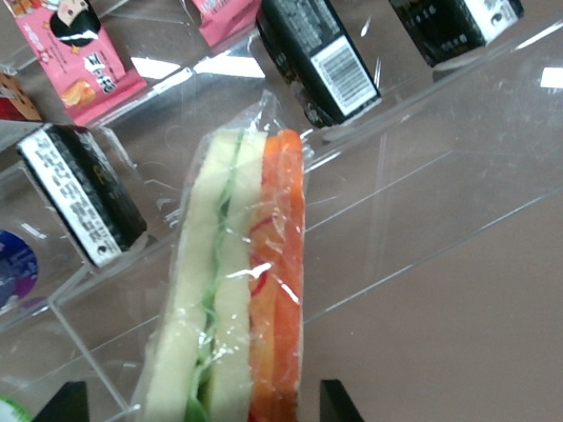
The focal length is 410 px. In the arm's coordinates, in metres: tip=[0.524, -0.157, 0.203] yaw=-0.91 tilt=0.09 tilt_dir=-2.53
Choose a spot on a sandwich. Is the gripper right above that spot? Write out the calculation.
Sandwich: at (228, 341)
Where the gripper would land: (207, 385)
Offset right in the picture ≈ 0.008 m
Offset up in the picture ≈ 0.024 m
Picture right, in the arm's axes = (cos(yaw), sin(yaw)) = (cos(-0.91), sin(-0.91)) = (0.614, -0.790)
Picture up, in the arm's axes = (-sin(yaw), cos(yaw)) = (0.790, 0.614)
Move = offset right × picture right + offset up × picture up = 0.008 × (0.614, -0.790) + 0.024 × (0.790, 0.614) = (0.024, 0.008) m
New position = tip + move = (0.524, -0.157) + (0.024, 0.008) = (0.548, -0.149) m
Length of the move = √(0.024² + 0.008²) = 0.025 m
Lined up (within 0.02 m)? 0.025 ≥ 0.02, so no
